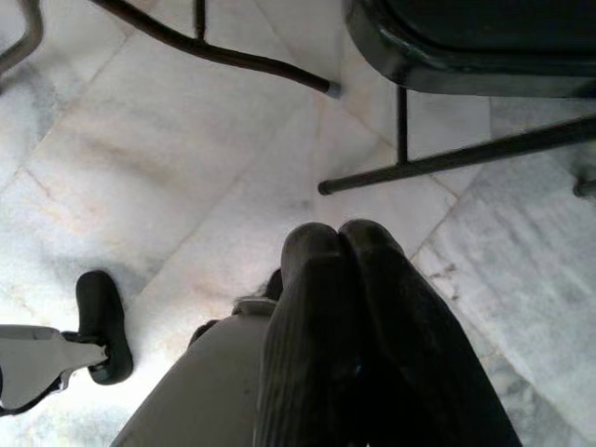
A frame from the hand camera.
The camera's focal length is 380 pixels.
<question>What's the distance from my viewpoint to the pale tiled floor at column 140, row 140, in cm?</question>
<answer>About 65.8cm.</answer>
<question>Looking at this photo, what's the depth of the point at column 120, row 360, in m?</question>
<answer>Roughly 0.623m.</answer>
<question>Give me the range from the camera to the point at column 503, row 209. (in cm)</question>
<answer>That's 64.8cm.</answer>
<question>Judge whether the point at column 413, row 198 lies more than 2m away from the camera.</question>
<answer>no</answer>
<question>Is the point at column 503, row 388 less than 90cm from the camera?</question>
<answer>yes</answer>
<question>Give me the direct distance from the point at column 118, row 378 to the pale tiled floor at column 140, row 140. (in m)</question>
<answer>Approximately 0.407m.</answer>
